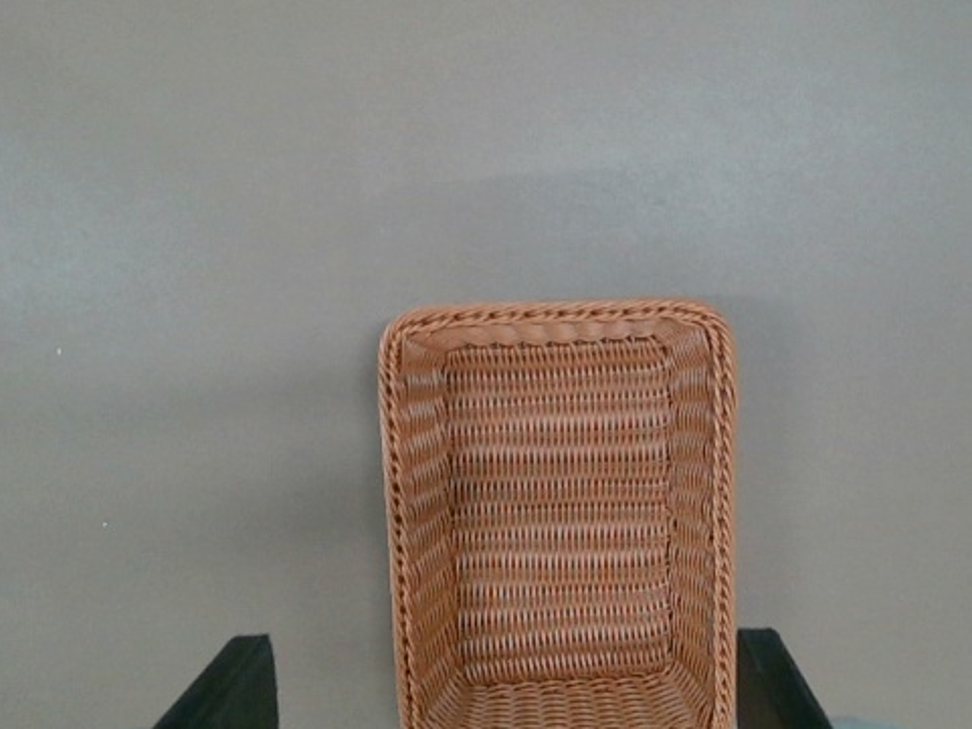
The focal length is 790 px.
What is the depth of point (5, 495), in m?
0.619
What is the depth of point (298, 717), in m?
0.640
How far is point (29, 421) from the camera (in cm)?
61.0
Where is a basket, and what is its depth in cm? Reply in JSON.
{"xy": [560, 433], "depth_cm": 60.2}
